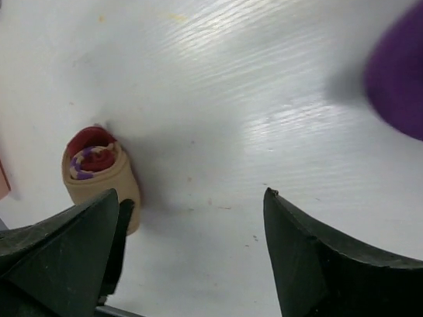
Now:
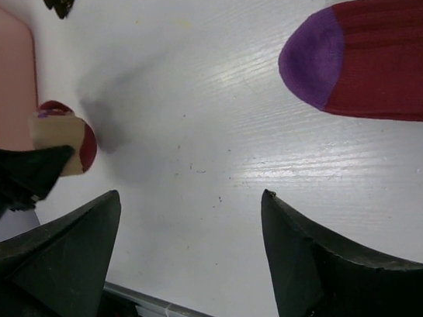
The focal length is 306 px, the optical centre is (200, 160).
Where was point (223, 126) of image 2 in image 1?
[254, 155]
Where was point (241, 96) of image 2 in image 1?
[280, 117]
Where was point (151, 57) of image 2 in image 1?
[132, 69]
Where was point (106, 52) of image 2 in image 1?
[64, 64]
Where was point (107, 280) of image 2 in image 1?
[118, 307]
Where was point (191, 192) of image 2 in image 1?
[213, 229]
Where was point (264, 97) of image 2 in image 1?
[317, 117]
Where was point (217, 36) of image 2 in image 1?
[234, 34]
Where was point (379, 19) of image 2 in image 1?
out of view
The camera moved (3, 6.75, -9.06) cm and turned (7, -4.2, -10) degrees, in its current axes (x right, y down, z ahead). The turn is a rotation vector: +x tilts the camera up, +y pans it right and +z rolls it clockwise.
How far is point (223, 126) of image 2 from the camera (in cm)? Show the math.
Same point in image 1: (254, 155)
Lens distortion: small
Corrected for the turn = (254, 155) rotated by (-7, 4.2, 10) degrees = (275, 204)
Disparity in y = 204 − 126 = 78 px
Pixels from centre = 204 − 160 = 44 px
Depth = (focal length × move down − pixels from centre × move ahead) ÷ disparity = (306 × 6.75 − 44 × (-9.06)) ÷ 78 = (2065.5 − (-398.64)) ÷ 78 = 2464.14 ÷ 78 = 31.6 cm
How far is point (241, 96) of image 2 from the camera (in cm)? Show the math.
Same point in image 1: (280, 117)
Lens distortion: small
Corrected for the turn = (280, 117) rotated by (-7, 4.2, 10) degrees = (307, 171)
Disparity in y = 171 − 96 = 75 px
Pixels from centre = 171 − 160 = 11 px
Depth = (focal length × move down − pixels from centre × move ahead) ÷ disparity = (306 × 6.75 − 11 × (-9.06)) ÷ 75 = (2065.5 − (-99.66)) ÷ 75 = 2165.16 ÷ 75 = 28.9 cm
